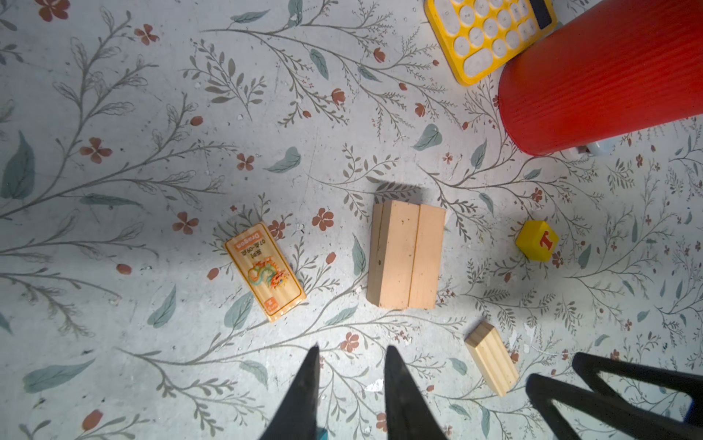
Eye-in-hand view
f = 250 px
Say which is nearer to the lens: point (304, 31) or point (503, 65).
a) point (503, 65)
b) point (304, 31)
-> b) point (304, 31)
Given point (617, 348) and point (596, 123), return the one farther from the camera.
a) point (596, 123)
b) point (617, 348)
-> b) point (617, 348)
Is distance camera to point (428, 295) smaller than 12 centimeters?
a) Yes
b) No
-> b) No
